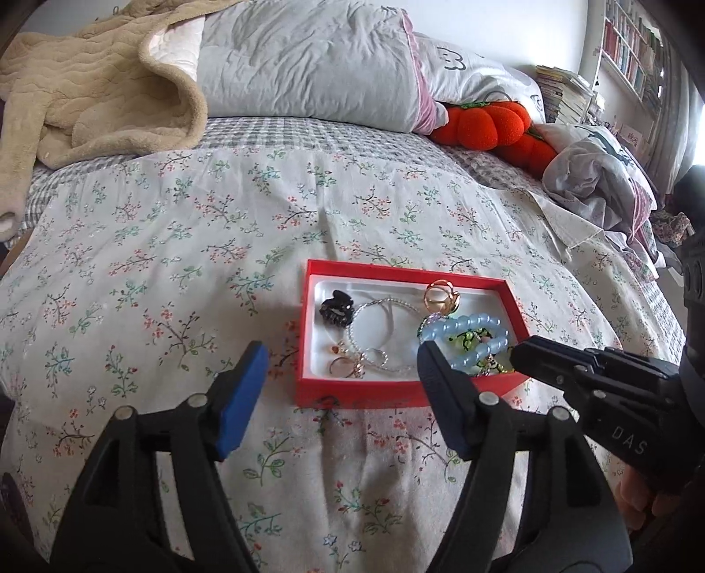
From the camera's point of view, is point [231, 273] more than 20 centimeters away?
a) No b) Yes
b)
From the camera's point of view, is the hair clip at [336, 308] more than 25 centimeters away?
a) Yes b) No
b)
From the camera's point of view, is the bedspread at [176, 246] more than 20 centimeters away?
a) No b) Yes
b)
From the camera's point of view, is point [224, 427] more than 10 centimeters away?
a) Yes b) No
b)
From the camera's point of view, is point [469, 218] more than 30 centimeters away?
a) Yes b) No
a)
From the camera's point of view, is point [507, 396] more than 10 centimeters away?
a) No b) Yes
b)
